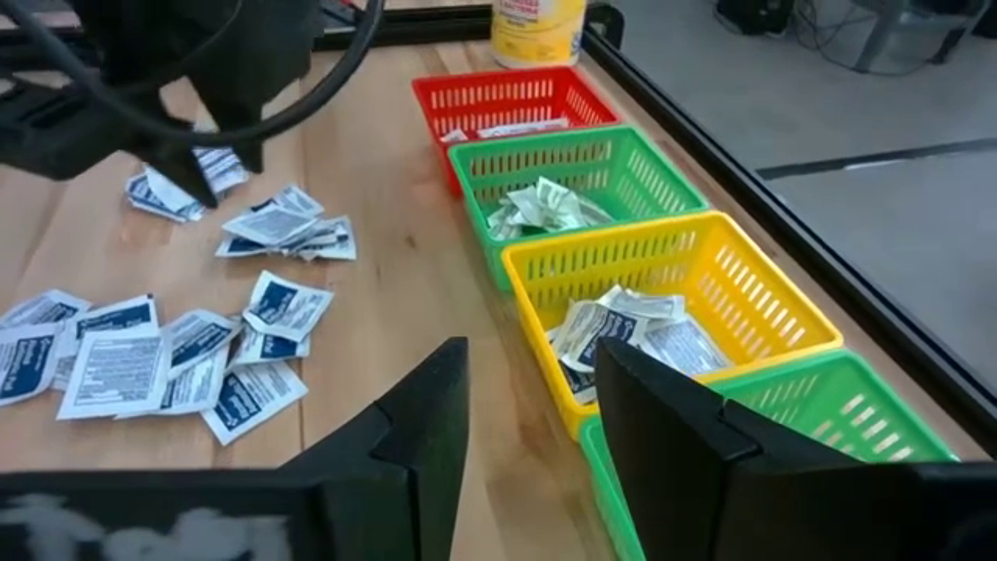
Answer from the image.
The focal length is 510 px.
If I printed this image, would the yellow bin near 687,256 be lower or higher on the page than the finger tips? In the image, the yellow bin near 687,256 appears higher than the finger tips.
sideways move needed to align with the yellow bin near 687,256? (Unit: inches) It comes to 4.6 in to the right.
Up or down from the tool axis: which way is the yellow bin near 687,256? It's down in the gripper's frame.
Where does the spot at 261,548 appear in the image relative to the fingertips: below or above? In the image, the spot at 261,548 is below the fingertips.
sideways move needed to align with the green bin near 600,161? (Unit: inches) It comes to 2.9 in to the right.
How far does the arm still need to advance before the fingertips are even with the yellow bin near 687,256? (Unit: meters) The yellow bin near 687,256 is 0.227 m ahead.
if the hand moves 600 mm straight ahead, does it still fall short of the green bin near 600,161 no
